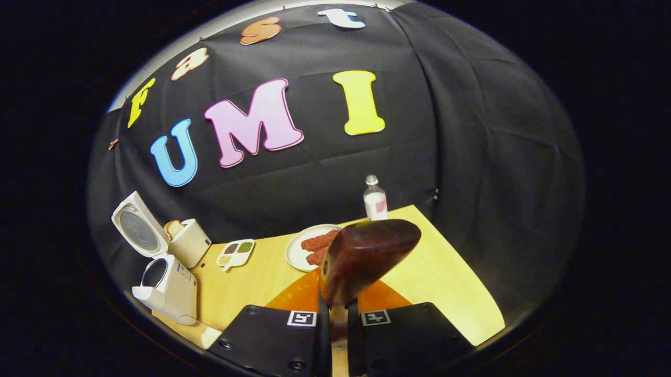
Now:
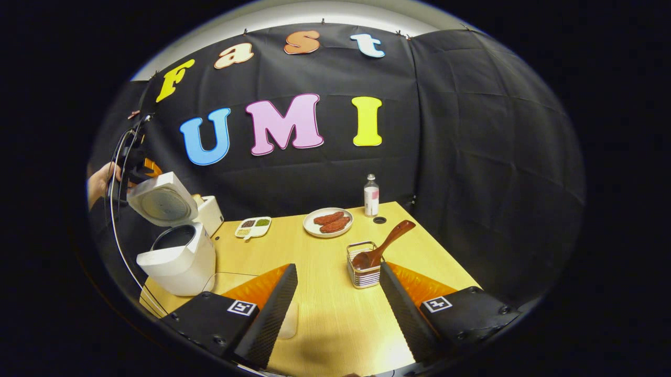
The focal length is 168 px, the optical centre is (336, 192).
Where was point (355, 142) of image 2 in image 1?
[348, 131]
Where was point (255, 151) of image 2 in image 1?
[223, 162]
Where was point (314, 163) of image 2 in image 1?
[298, 165]
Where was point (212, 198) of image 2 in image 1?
[192, 221]
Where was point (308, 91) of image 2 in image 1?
[273, 77]
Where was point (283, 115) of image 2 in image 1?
[246, 112]
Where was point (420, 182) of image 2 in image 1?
[443, 173]
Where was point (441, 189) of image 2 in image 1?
[470, 182]
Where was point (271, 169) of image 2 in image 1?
[248, 180]
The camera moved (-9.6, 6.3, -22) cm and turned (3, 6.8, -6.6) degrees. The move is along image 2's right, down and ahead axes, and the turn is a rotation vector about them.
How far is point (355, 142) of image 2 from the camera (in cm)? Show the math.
In image 1: (348, 131)
Lens distortion: too large to triangulate
Depth by eye: about 82.7 cm
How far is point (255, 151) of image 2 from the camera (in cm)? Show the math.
In image 1: (223, 162)
Lens distortion: too large to triangulate
Depth by eye: about 72.6 cm
